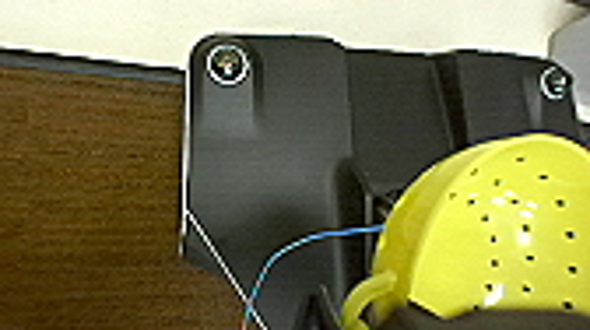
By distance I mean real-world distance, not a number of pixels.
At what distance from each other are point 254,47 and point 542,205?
40.2 cm

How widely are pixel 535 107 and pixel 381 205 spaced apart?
35.5cm

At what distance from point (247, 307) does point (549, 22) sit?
3.412 ft

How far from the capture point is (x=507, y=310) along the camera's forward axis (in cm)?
10.5

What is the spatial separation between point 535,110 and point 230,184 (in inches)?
20.42

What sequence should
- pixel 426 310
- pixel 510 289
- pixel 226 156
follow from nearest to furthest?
pixel 426 310 < pixel 510 289 < pixel 226 156

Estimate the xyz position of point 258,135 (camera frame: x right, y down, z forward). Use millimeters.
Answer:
(-51, -42, 442)

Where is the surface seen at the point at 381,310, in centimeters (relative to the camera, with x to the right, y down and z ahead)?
(3.6, 6.1, 13.4)

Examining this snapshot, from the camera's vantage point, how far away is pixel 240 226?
0.417 metres

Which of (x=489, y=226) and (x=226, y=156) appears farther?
(x=226, y=156)

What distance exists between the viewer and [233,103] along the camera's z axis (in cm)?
44.2

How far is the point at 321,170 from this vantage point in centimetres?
44.5

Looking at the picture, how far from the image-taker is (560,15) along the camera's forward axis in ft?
2.770

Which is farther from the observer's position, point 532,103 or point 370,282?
point 532,103

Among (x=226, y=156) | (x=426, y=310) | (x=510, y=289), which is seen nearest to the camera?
(x=426, y=310)

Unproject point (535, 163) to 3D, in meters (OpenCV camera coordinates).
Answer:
(0.107, -0.001, 0.142)

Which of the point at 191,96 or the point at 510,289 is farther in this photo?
the point at 191,96

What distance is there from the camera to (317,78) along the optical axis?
0.470 meters

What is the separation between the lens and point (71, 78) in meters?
0.632

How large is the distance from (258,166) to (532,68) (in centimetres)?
50.1

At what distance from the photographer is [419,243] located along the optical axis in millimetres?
122

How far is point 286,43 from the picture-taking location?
469mm

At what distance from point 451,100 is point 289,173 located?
307mm
